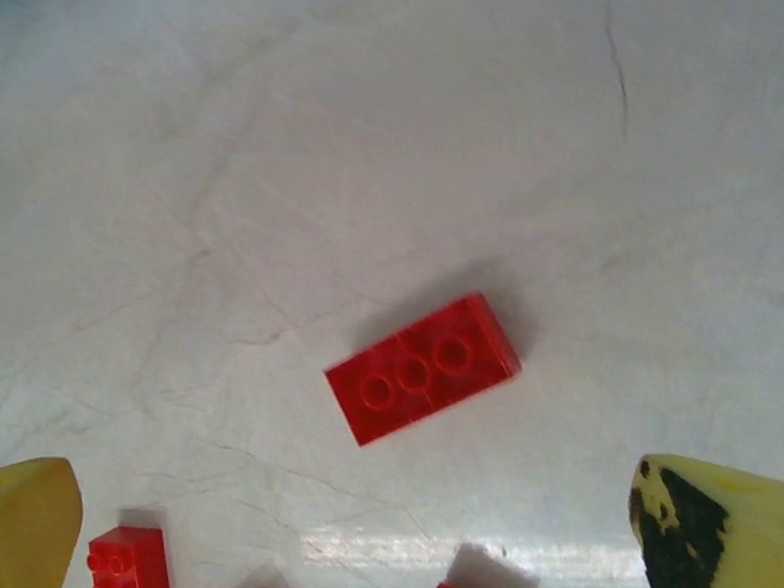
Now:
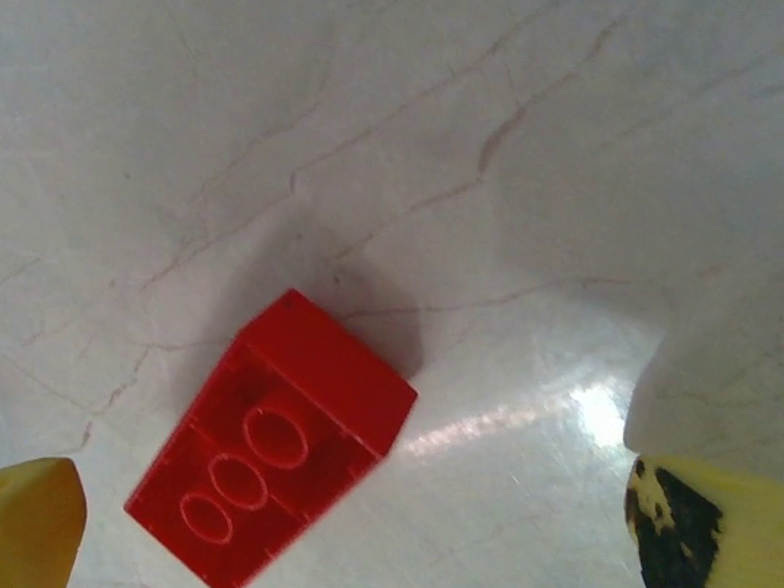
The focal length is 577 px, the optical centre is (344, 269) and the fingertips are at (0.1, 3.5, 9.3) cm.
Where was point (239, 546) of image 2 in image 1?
[388, 413]
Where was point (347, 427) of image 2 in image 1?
[499, 354]
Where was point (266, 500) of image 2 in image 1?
[422, 389]
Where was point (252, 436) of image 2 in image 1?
[438, 348]
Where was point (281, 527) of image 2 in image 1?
[421, 408]
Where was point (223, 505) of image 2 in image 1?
[393, 385]
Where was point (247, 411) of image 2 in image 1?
[442, 335]
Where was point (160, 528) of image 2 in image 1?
[341, 390]
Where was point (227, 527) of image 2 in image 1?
[387, 400]
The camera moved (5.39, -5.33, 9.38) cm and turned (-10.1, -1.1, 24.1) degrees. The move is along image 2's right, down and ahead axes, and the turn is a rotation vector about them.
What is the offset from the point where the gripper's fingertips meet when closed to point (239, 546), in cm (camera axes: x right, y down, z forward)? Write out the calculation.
Match in image 1: (388, 413)
Lens distortion: small
Without the rotation = (388, 413) rotated by (10.1, 1.1, -24.1) degrees = (431, 280)
Parallax in y = 280 − 546 = -266 px
Pixels from centre = 280 − 269 = 11 px
Depth = (focal length × move down − pixels from centre × move ahead) ÷ parallax = (577 × (-5.33) − 11 × 9.38) ÷ (-266) = (-3075.41 − 103.18) ÷ (-266) = -3178.59 ÷ (-266) = 11.9 cm
Right of the camera = (x − centre x) × depth ÷ focal length = (239 − 344) × 11.9 ÷ 577 = -2.2 cm
Down from the camera = (y − centre y) × depth ÷ focal length = (546 − 269) × 11.9 ÷ 577 = 5.7 cm
Offset = (right, down, depth) − fingertips = (-2.2, 5.7, 11.9) − (0.1, 3.5, 9.3) = (-2.3, 2.2, 2.6) cm
Between the fingers? no
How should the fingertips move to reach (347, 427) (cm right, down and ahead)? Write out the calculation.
Match in image 1: (499, 354)
Lens distortion: small
Without the rotation = (499, 354) rotated by (10.1, 1.1, -24.1) degrees = (511, 182)
Parallax in y = 182 − 427 = -245 px
Pixels from centre = 182 − 269 = -87 px
Depth = (focal length × move down − pixels from centre × move ahead) ÷ parallax = (577 × (-5.33) − (-87) × 9.38) ÷ (-245) = (-3075.41 − (-816.06)) ÷ (-245) = -2259.35 ÷ (-245) = 9.2 cm
Right of the camera = (x − centre x) × depth ÷ focal length = (347 − 344) × 9.2 ÷ 577 = 0.0 cm
Down from the camera = (y − centre y) × depth ÷ focal length = (427 − 269) × 9.2 ÷ 577 = 2.5 cm
Offset = (right, down, depth) − fingertips = (0.0, 2.5, 9.2) − (0.1, 3.5, 9.3) = (-0.1, -1.0, -0.1) cm
Between the fingers? yes
